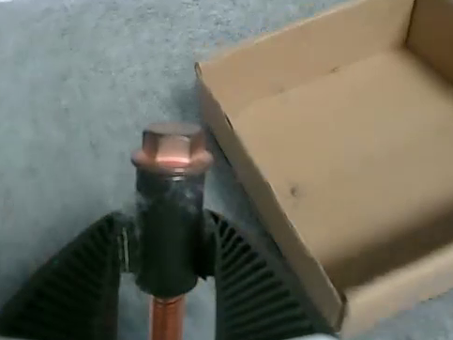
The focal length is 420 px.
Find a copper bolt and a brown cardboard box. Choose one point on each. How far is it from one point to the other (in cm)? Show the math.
Copper bolt: pixel (165, 311), depth ≈ 12.3 cm
Brown cardboard box: pixel (342, 115), depth ≈ 26.4 cm
Offset across the image ≈ 12.1 cm
Depth offset = 26.4 − 12.3 = 14.1 cm
Straight-line distance = √(offset across the image² + depth offset²) = √(12.1² + 14.1²) = 18.6 cm
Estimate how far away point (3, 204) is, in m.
0.272
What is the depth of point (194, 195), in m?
0.113
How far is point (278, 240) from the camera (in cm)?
21.1
